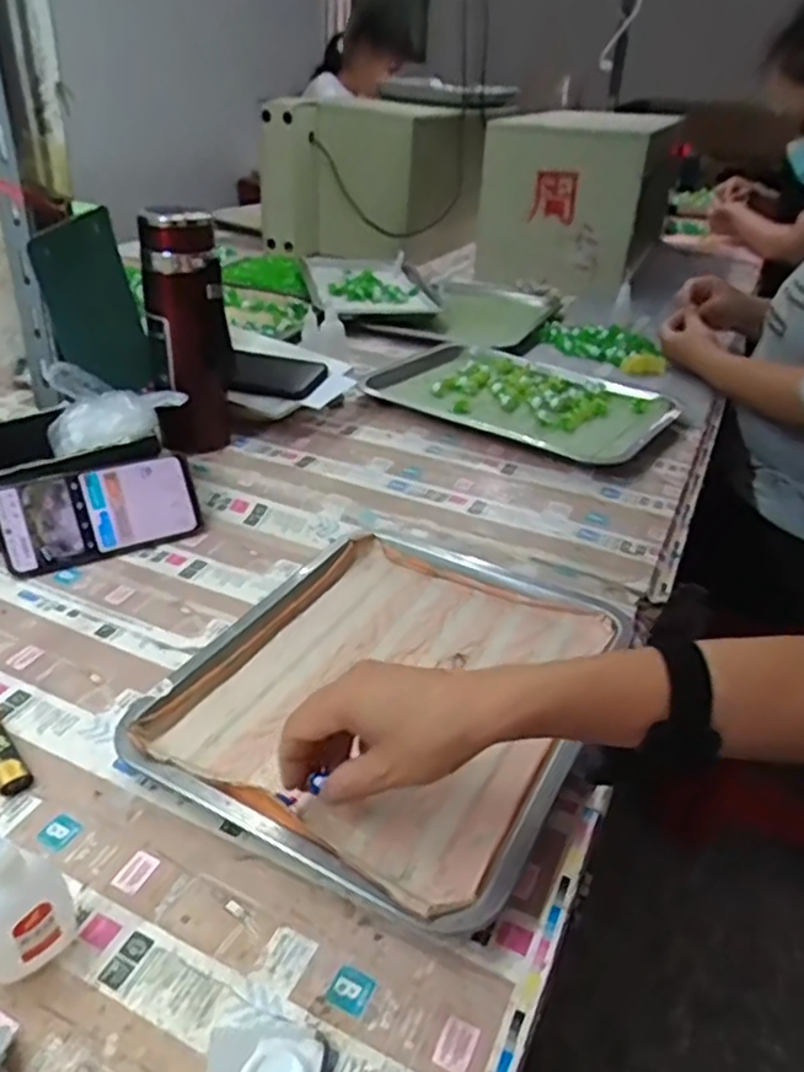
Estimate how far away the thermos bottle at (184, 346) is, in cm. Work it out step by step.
Edges: (171, 208), (206, 452)
True span ≈ 24.0 cm
Apparent span = √((206 − 171)² + (452 − 208)²) = 246 px
Focal length ≈ 770 px
Distance = focal length × true span ÷ apparent span = 770 × 24.0 ÷ 246 = 75.1 cm
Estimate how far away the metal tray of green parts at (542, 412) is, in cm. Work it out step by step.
Edges: (382, 369), (655, 438)
True span ≈ 33.9 cm
Apparent span = √((655 − 382)² + (438 − 369)²) = 282 px
Distance = focal length × true span ÷ apparent span = 770 × 33.9 ÷ 282 = 92.6 cm
